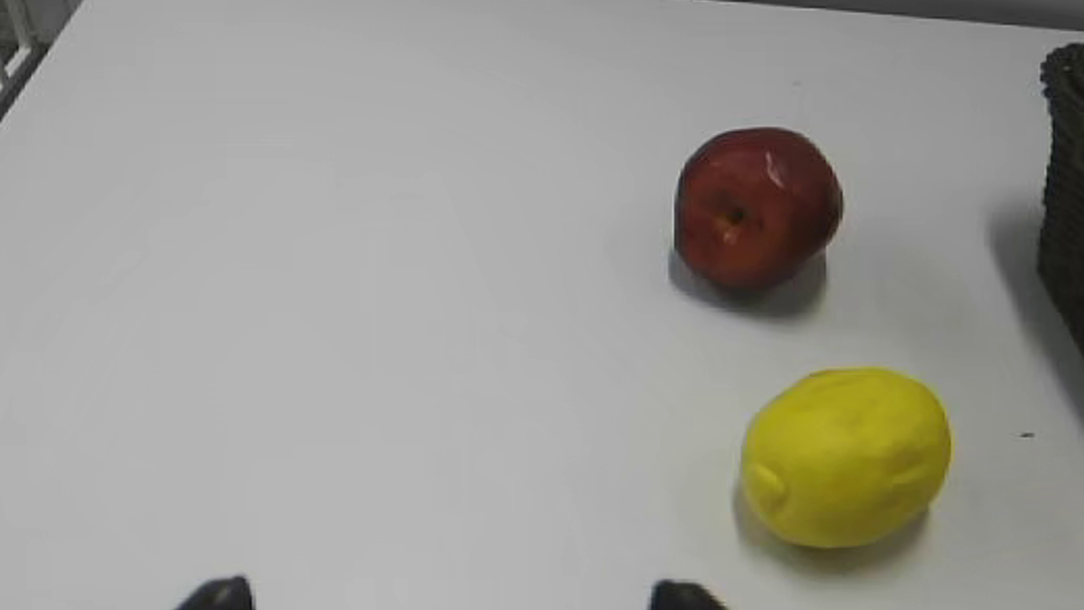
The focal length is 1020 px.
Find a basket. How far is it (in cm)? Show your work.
Location: (1072, 186)
Edges: (1064, 46), (1064, 321)
Apparent size = 321 − 46 = 275 px
Real size ≈ 11.1 cm
Depth = focal length × real size ÷ apparent size = 1020 × 11.1 ÷ 275 = 41.2 cm
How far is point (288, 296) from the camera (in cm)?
44.3
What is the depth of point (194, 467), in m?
0.388
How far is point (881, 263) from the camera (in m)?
0.456
